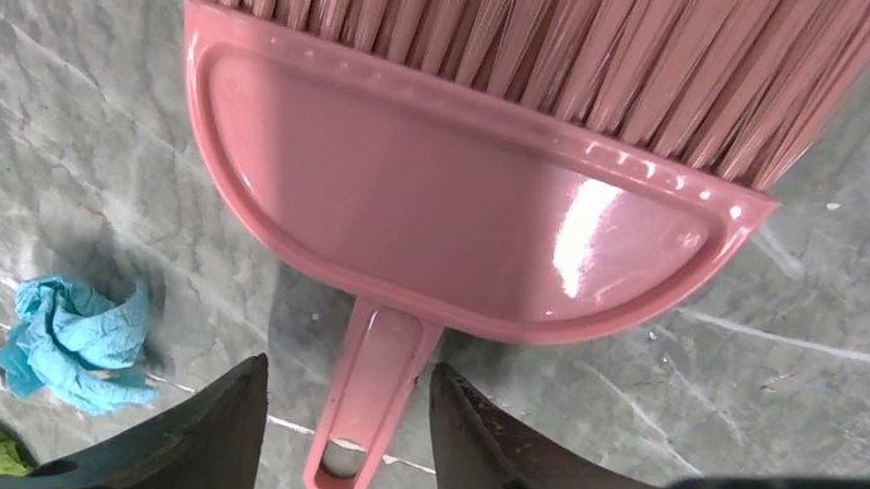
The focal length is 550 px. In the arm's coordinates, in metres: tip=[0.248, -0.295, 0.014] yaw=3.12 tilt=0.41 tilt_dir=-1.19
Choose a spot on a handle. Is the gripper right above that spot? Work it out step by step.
Handle: at (388, 346)
Going straight down, the gripper lands at: (348, 368)
Gap right in the picture ≈ 0.011 m
Gap up in the picture ≈ 0.009 m
Picture right, in the arm's axes = (cos(yaw), sin(yaw)) = (cos(3.12), sin(3.12)) = (-1.000, 0.022)
Picture up, in the arm's axes = (-sin(yaw), cos(yaw)) = (-0.022, -1.000)
Move = gap right × picture right + gap up × picture up = 0.011 × (-1.000, 0.022) + 0.009 × (-0.022, -1.000) = (-0.011, -0.009) m
New position = tip + move = (0.248, -0.295) + (-0.011, -0.009) = (0.237, -0.304) m
Distance to move = √((-0.011)² + (-0.009)²) = 0.014 m
Lined up (within 0.02 m)? 0.014 < 0.02, so yes
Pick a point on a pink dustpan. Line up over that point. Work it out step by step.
Pink dustpan: at (500, 226)
Going straight down, the gripper lands at: (348, 368)
Gap right in the picture ≈ 0.035 m
Gap up in the picture ≈ 0.047 m
Picture right, in the arm's axes = (cos(yaw), sin(yaw)) = (cos(3.12), sin(3.12)) = (-1.000, 0.022)
Picture up, in the arm's axes = (-sin(yaw), cos(yaw)) = (-0.022, -1.000)
Move = gap right × picture right + gap up × picture up = 0.035 × (-1.000, 0.022) + 0.047 × (-0.022, -1.000) = (-0.036, -0.046) m
New position = tip + move = (0.248, -0.295) + (-0.036, -0.046) = (0.212, -0.341) m
Distance to move = √((-0.036)² + (-0.046)²) = 0.058 m
Lined up before the move (within 0.02 m)? 0.058 ≥ 0.02, so no
